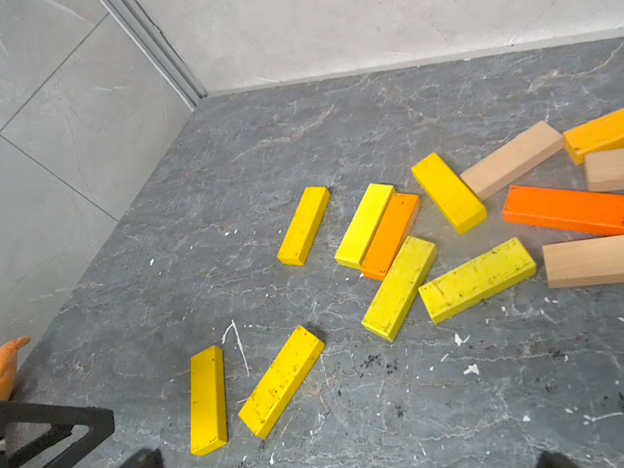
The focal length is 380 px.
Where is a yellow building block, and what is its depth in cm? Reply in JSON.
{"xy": [391, 302], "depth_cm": 33.2}
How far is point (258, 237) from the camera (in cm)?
46.8
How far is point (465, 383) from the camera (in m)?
0.288
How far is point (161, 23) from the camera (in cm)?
67.8
